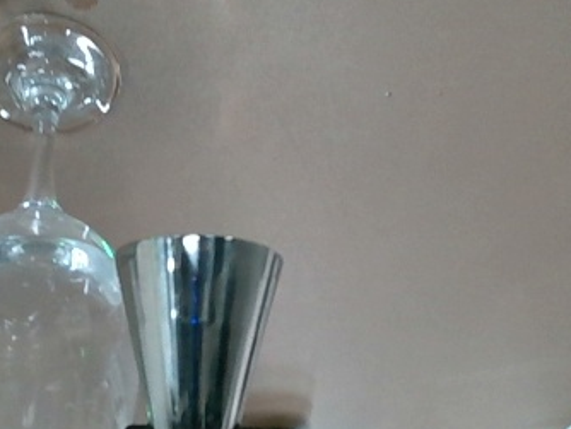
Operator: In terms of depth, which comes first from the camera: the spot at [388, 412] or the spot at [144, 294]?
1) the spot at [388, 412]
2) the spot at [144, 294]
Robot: 2
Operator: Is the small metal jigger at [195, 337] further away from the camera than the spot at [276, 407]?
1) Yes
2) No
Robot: 2
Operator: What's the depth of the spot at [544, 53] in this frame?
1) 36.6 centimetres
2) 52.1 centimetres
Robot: 1
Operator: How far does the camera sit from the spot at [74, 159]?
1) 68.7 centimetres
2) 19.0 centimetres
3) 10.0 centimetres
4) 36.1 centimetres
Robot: 4
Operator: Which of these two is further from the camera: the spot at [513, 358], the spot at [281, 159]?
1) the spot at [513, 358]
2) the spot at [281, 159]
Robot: 1
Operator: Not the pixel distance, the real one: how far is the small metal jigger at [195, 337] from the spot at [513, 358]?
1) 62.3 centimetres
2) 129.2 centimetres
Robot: 1
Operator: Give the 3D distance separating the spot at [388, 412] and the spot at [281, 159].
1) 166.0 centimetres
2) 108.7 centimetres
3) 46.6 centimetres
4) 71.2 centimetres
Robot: 3
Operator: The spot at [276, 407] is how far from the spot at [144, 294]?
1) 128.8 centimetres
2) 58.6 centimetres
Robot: 2
